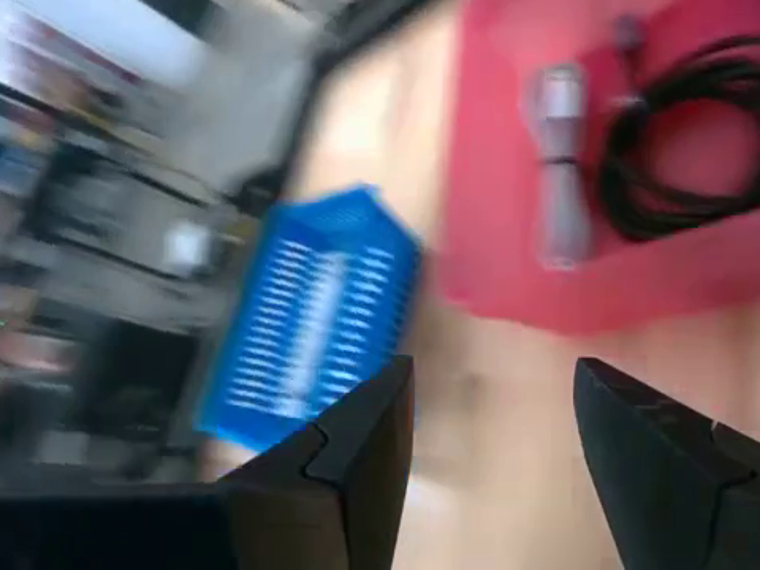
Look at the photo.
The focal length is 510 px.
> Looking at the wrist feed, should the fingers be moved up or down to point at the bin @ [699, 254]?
Up
